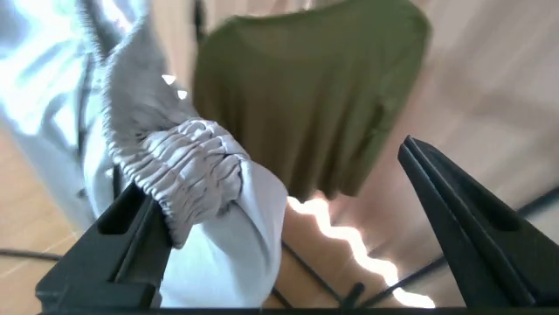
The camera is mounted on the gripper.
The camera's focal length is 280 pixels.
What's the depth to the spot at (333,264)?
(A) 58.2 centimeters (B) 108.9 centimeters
B
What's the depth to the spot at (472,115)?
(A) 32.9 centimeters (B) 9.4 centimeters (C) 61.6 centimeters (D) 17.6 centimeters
C
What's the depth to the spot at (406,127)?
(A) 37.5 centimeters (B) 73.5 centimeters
B
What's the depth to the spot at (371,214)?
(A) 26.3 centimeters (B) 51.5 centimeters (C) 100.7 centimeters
C
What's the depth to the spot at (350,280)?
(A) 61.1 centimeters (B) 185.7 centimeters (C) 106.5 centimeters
C
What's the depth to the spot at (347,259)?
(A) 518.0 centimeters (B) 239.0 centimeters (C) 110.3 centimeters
C
